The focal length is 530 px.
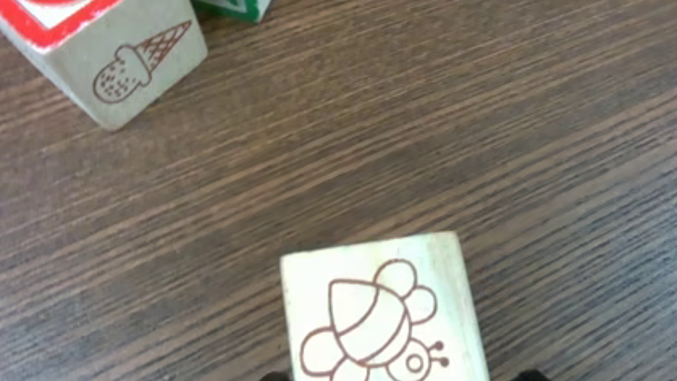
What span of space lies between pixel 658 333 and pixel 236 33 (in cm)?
12.6

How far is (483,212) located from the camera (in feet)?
0.40

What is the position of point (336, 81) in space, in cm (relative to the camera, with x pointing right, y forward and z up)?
(0.0, 13.5, 2.7)

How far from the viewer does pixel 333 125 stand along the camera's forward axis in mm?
131

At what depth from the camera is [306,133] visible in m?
0.13

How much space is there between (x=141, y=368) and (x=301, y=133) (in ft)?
0.20

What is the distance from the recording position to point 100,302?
115 millimetres

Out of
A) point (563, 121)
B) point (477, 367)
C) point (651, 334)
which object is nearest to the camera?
point (477, 367)

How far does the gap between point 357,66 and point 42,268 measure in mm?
84

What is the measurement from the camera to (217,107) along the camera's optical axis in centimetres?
13.2

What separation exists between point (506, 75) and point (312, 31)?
0.05m

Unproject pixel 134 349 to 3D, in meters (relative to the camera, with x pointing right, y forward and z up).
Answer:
(-0.041, 0.111, -0.032)

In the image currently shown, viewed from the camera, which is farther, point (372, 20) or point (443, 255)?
point (372, 20)

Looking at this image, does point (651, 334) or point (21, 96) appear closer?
point (651, 334)

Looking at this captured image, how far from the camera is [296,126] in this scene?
0.13m

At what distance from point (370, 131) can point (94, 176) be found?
0.06 meters

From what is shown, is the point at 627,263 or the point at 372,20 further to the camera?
the point at 372,20

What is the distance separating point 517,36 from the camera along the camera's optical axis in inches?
5.53

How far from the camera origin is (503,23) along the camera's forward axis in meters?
0.14

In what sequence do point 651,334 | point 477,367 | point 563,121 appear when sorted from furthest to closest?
1. point 563,121
2. point 651,334
3. point 477,367

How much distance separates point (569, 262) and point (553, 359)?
2.3 cm

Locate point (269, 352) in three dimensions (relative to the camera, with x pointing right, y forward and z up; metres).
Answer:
(-0.014, 0.111, -0.034)

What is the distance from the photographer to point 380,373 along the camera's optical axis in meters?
0.08
